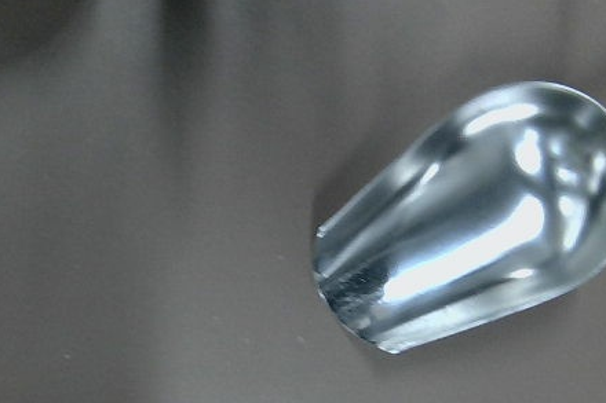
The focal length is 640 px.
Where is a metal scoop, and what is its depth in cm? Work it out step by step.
Position in the image: (506, 208)
Edges: (487, 92), (567, 291)
Span in pixels = sqrt((567 - 487)^2 + (291 - 92)^2) = 214 px
Actual span ≈ 9.7 cm
Depth = focal length * actual span / span in pixels = 640 * 9.7 / 214 = 29.0 cm
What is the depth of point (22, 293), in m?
0.309
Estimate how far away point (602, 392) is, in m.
0.332
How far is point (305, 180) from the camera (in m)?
0.315
